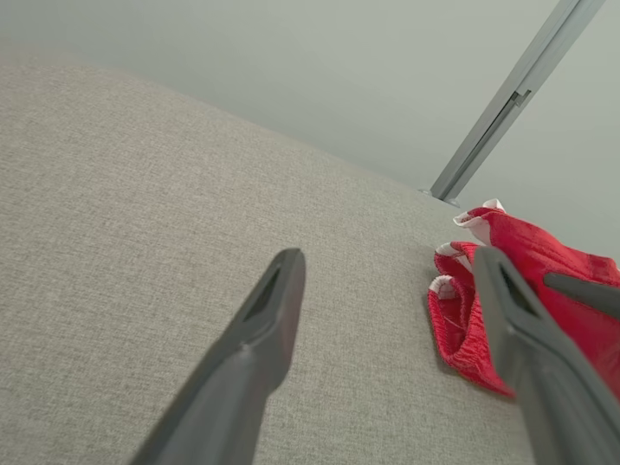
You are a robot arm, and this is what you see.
**Question:** The surface at (573,210): how much farther than the surface at (411,330)?
(A) 38.5 cm
(B) 76.1 cm
(C) 54.1 cm
**Answer:** C

**Question:** Which is more close to camera, the surface at (598,396) or the surface at (48,313)?
(A) the surface at (598,396)
(B) the surface at (48,313)
**Answer:** A

**Question:** camera to the surface at (121,173) distance pls
(A) 20.4 cm
(B) 32.6 cm
**Answer:** B

**Question:** The surface at (556,205) is how far from the camera?
(A) 179.9 cm
(B) 84.4 cm
**Answer:** B

**Question:** How far would I have to move to get from the surface at (573,210) to the surface at (411,330) in a straight line?
(A) 43.3 cm
(B) 25.1 cm
(C) 74.7 cm
(D) 128.9 cm
**Answer:** C

**Question:** Could you estimate how far the surface at (178,274) is from the camera?
(A) 55.3 cm
(B) 78.4 cm
(C) 27.5 cm
(D) 39.0 cm
**Answer:** C

**Question:** distance from the surface at (178,274) to the surface at (48,313)?
(A) 9.4 cm
(B) 6.5 cm
**Answer:** B

